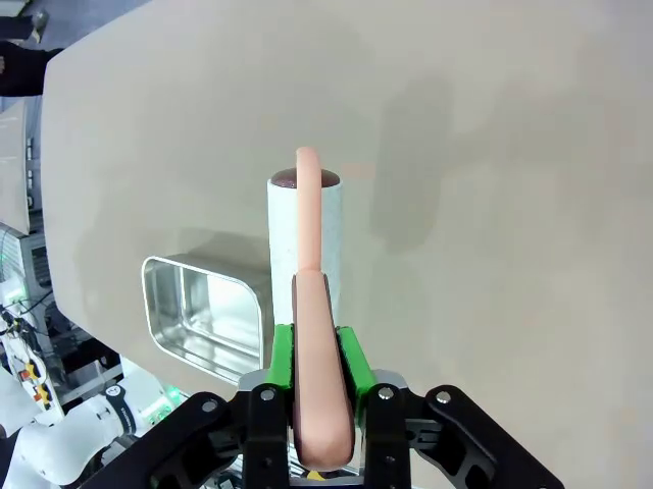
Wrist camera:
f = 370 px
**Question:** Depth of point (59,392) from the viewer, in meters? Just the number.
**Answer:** 1.492

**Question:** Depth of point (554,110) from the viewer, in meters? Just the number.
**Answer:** 0.242

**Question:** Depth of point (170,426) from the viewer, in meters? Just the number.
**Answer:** 0.089

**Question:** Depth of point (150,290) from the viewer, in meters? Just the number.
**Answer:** 0.429

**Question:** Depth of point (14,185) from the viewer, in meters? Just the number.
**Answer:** 1.210

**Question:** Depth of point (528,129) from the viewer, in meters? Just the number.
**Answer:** 0.256

